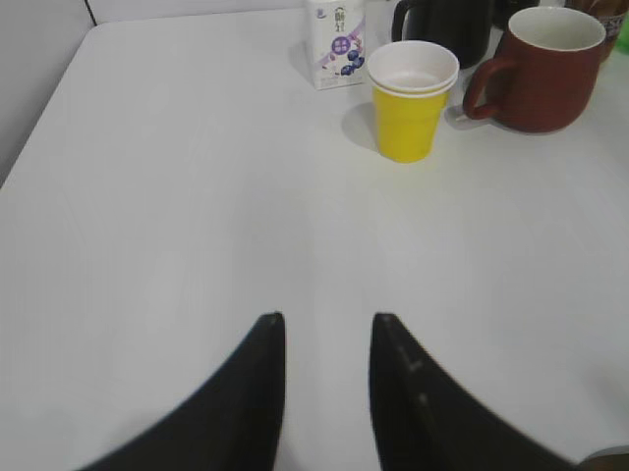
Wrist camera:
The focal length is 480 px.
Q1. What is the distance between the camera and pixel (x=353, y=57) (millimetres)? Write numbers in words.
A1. four hundred ninety-four millimetres

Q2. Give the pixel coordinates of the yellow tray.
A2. not in this picture

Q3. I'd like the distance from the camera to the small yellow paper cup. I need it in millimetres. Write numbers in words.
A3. three hundred seventy-seven millimetres

